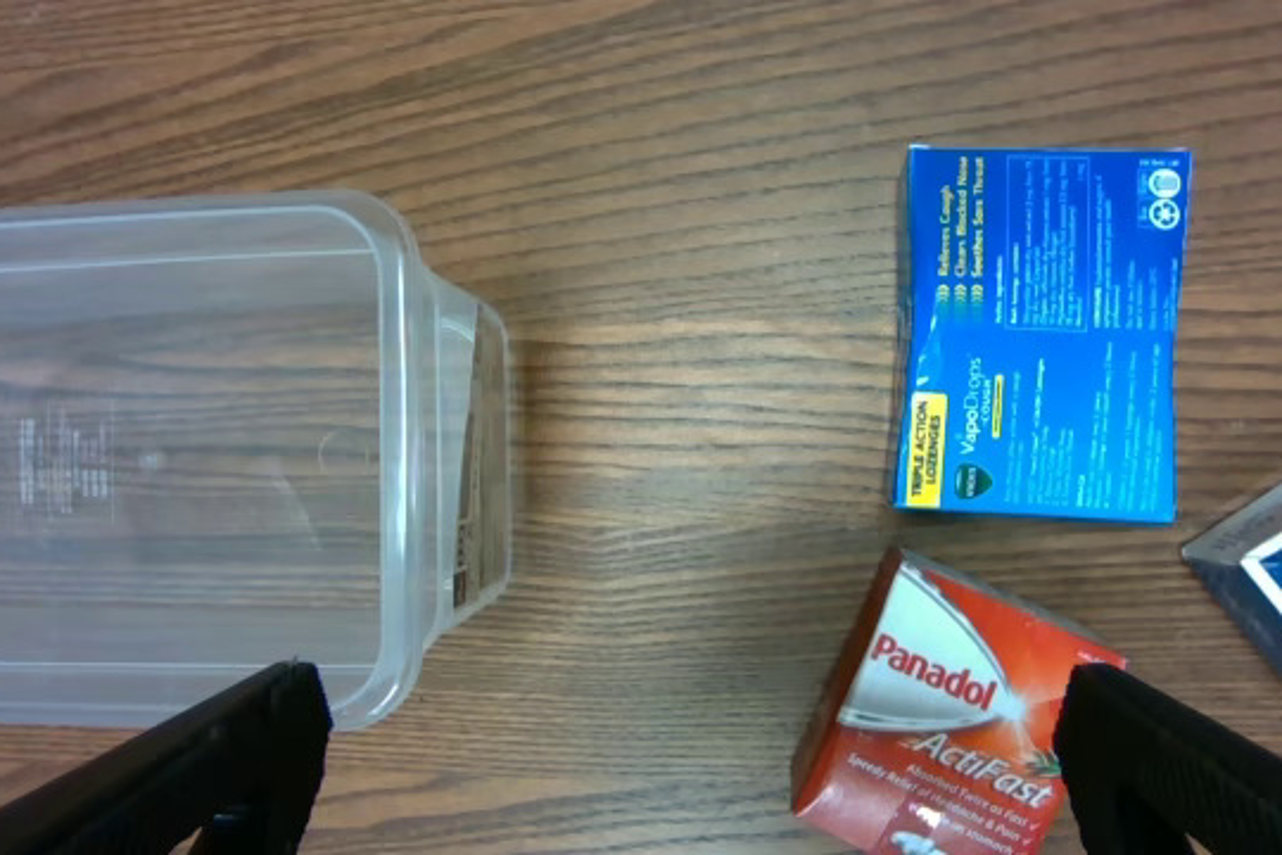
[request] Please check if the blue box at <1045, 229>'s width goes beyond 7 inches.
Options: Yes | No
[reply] No
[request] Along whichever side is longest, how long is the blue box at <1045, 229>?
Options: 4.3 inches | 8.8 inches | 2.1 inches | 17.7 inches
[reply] 4.3 inches
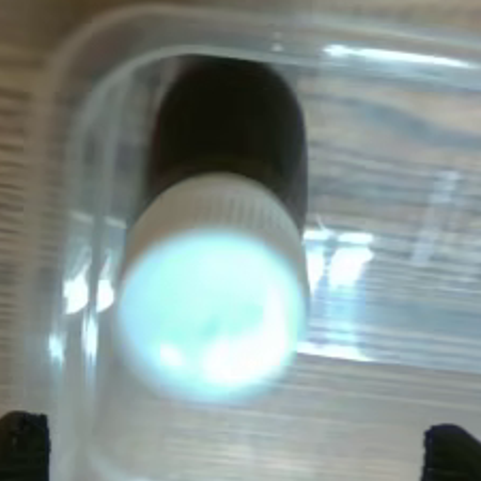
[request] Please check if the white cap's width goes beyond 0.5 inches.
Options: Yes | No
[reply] Yes
